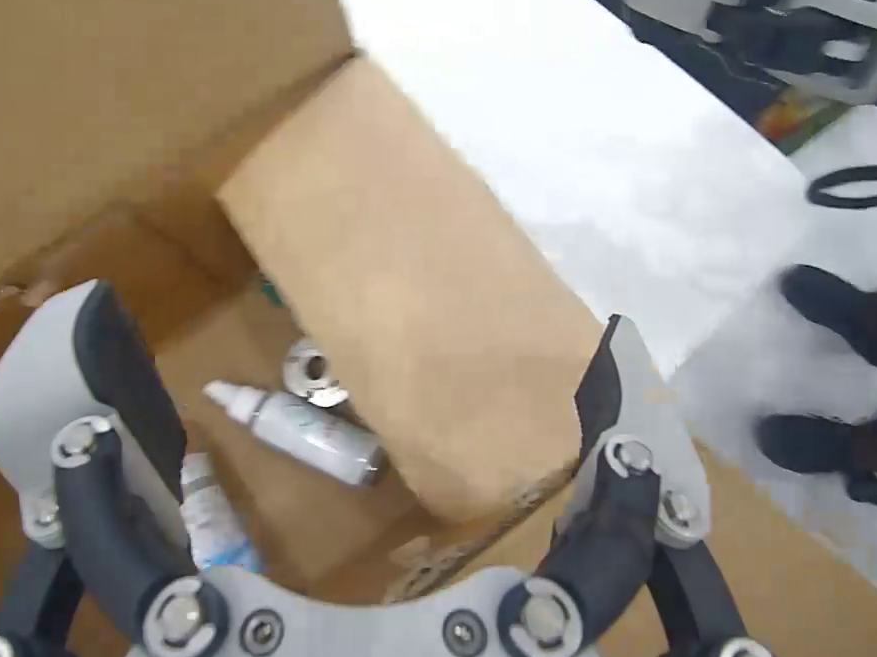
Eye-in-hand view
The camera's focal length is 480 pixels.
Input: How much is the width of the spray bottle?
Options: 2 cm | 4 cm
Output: 4 cm
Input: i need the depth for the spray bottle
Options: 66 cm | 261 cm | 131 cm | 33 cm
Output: 33 cm
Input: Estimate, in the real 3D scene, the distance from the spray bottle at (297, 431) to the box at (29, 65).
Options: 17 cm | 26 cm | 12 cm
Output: 26 cm
